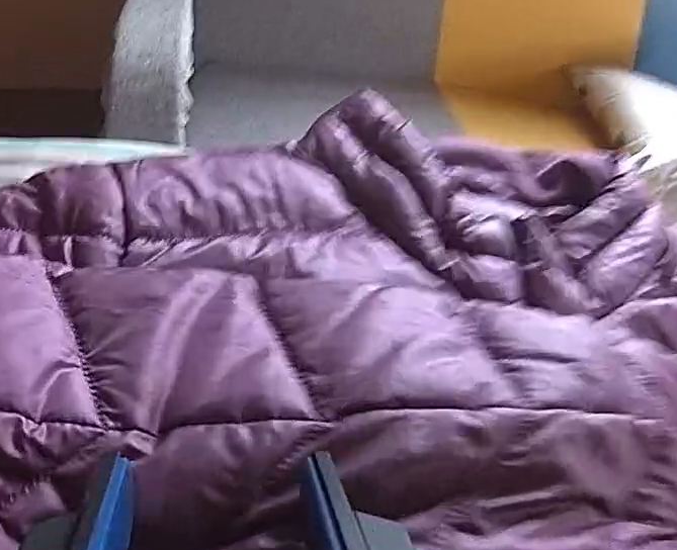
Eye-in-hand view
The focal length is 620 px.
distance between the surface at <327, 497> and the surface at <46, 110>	1.32 m
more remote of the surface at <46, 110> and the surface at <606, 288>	The surface at <46, 110>
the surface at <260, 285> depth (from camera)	0.18 m
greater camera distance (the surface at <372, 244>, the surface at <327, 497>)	The surface at <372, 244>
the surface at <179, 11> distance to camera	0.55 m
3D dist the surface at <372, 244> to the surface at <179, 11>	0.43 m
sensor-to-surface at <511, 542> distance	0.13 m
